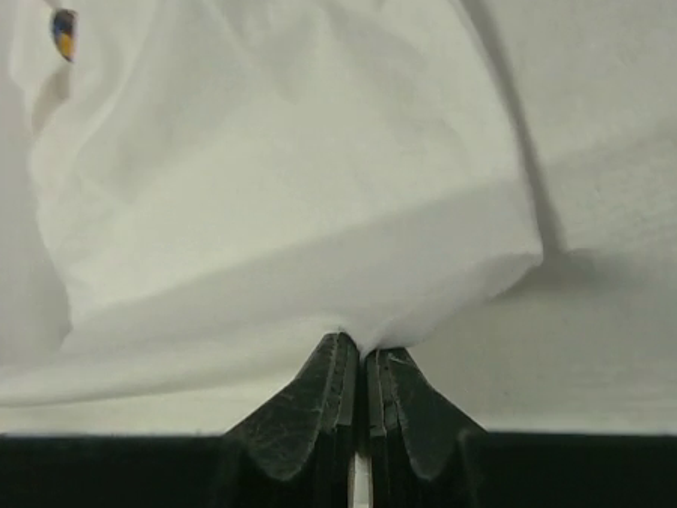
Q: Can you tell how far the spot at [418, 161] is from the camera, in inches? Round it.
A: 10 in
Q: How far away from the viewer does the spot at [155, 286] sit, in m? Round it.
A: 0.44 m
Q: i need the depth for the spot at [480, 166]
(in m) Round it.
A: 0.23 m
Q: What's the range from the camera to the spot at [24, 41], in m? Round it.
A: 0.58 m
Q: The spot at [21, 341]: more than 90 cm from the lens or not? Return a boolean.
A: false
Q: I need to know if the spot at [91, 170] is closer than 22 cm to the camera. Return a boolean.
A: false
